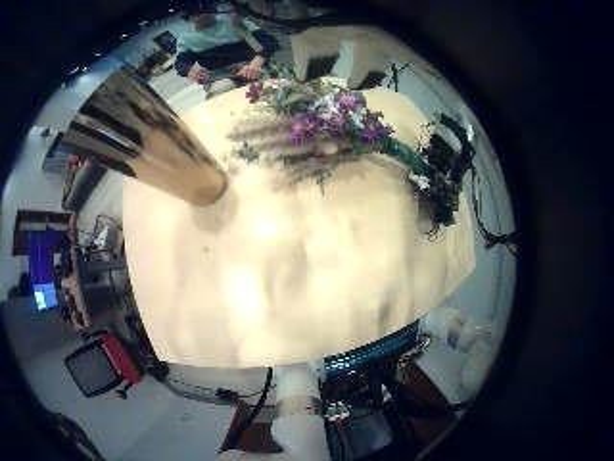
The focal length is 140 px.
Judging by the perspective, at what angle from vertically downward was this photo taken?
13°
